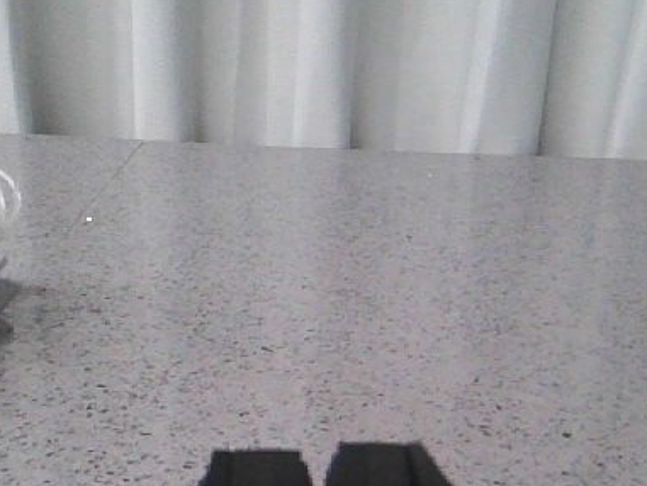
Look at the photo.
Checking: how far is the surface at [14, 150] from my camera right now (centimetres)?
64.0 cm.
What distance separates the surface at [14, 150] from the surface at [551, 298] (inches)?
16.7 in.
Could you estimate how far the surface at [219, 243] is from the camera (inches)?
18.6 in.
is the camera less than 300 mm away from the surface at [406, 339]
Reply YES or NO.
NO.
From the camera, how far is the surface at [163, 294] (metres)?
0.403 m.
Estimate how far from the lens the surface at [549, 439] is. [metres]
0.302 m.
